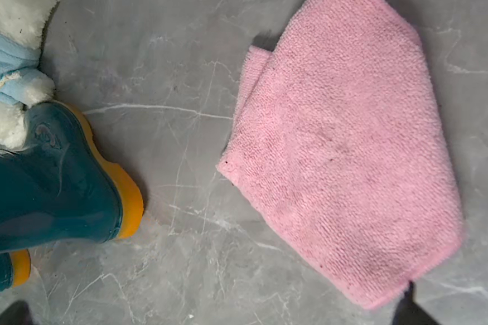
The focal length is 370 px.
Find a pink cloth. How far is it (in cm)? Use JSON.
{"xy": [335, 159], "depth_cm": 25.1}
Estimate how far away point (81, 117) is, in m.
0.465
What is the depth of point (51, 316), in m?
0.552
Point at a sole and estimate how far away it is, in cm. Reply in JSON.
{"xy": [126, 187], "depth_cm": 39.6}
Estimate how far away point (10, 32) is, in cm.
47.6
